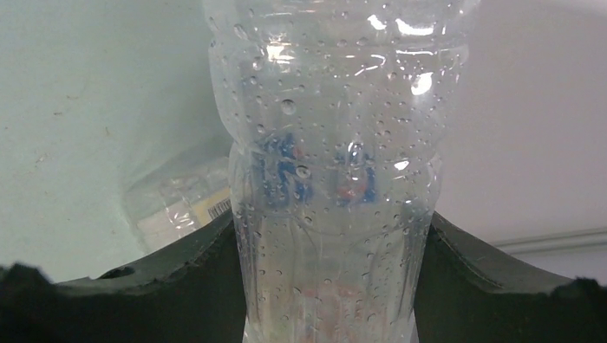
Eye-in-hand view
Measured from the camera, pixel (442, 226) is 103 mm away.
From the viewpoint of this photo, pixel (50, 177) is 286 mm away.
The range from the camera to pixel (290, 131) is 97 mm.
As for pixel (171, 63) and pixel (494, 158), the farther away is pixel (494, 158).
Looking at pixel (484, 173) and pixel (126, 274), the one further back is pixel (484, 173).
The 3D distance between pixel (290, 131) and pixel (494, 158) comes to 711 mm.
